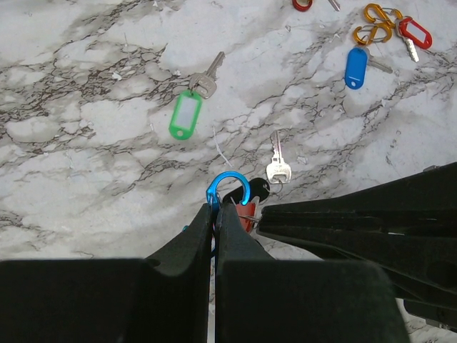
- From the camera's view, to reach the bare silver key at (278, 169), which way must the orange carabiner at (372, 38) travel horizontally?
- left
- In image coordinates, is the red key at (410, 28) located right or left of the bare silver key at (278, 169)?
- right
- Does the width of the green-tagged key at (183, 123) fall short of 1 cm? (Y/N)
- N
